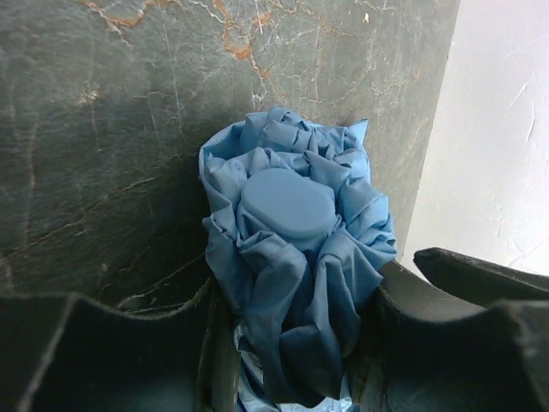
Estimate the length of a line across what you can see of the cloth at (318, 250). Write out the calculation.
Physical size ≈ 4.3 cm
Edge pixels: (215, 275), (392, 234)
Apparent size = √((392 - 215)² + (275 - 234)²) = 182 px
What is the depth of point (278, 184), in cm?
8.4
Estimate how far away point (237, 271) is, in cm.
8.2
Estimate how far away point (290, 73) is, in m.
0.162
